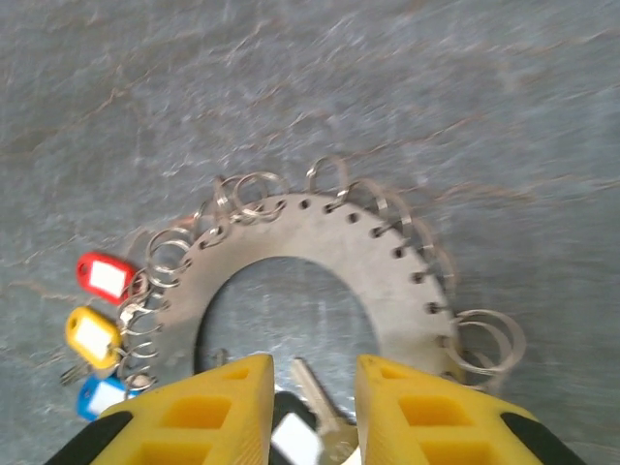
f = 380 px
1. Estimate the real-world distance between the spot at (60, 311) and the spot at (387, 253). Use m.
~0.198 metres
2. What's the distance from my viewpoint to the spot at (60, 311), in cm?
~22.2 centimetres
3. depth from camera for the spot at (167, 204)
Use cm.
~19.9 centimetres
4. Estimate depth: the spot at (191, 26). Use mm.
~212 millimetres
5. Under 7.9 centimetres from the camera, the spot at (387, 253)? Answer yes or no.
no
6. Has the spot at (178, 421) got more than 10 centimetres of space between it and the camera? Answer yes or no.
no
